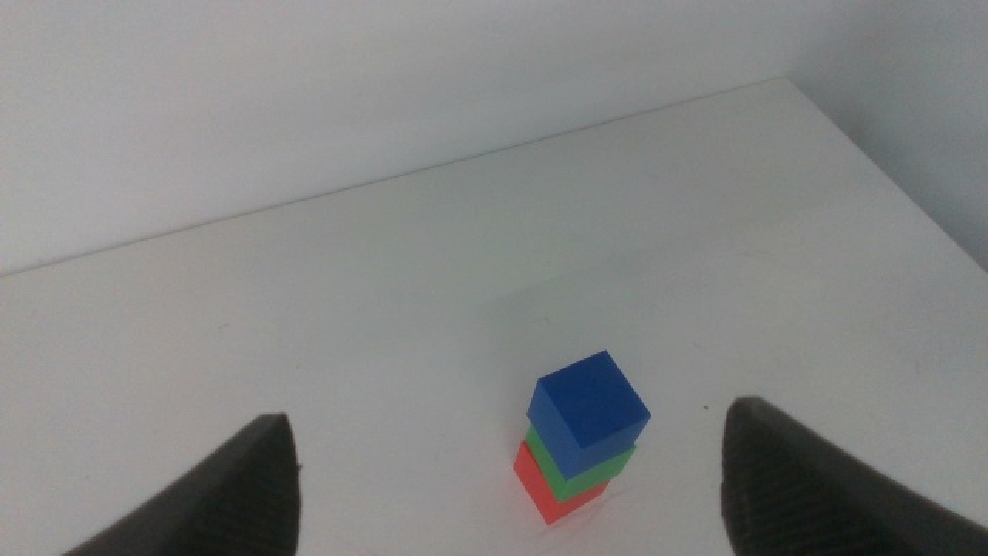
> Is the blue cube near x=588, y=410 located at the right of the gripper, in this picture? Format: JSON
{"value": true}
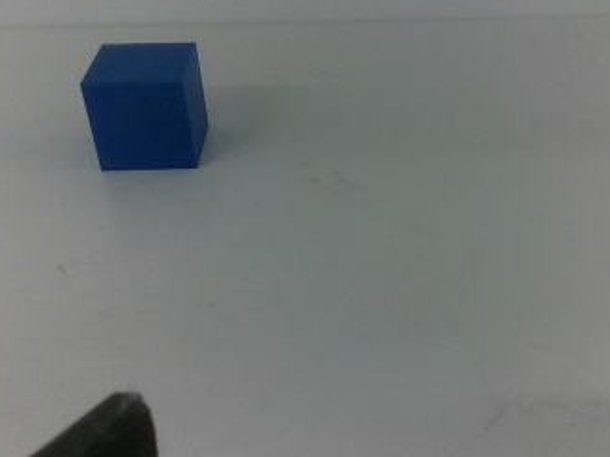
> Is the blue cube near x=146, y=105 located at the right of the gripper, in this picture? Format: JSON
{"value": false}
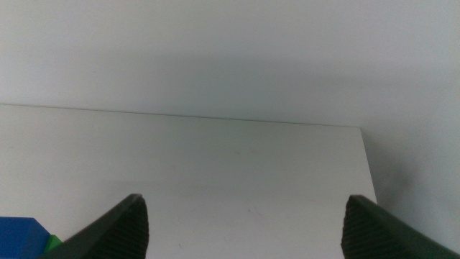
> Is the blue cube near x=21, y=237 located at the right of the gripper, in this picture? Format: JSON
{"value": false}
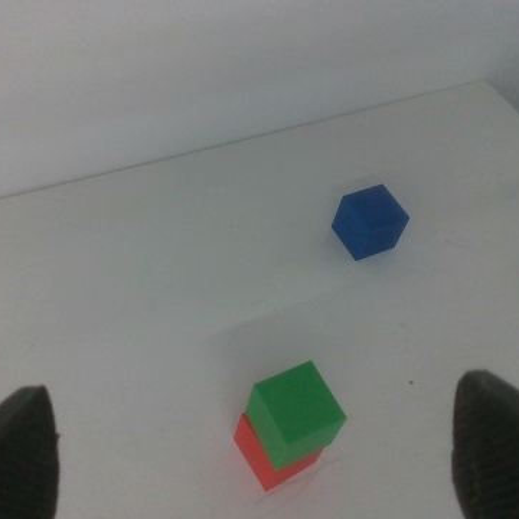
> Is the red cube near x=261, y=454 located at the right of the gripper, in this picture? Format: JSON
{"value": true}
